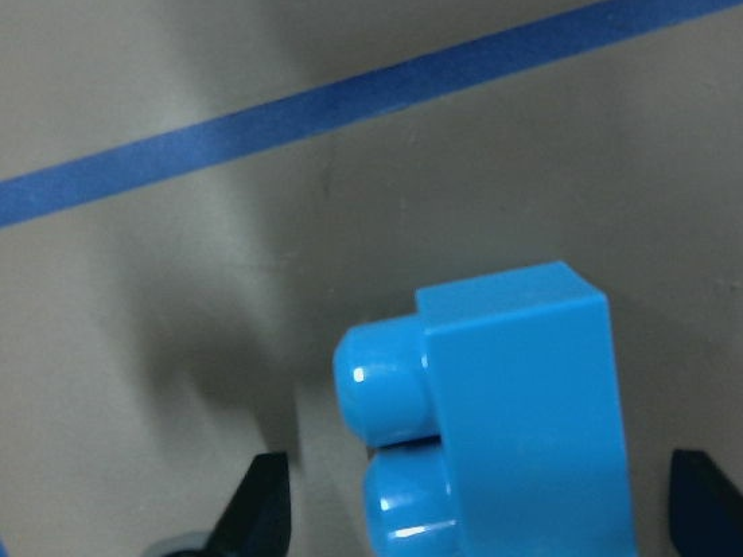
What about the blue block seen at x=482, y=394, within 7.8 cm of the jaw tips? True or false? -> true
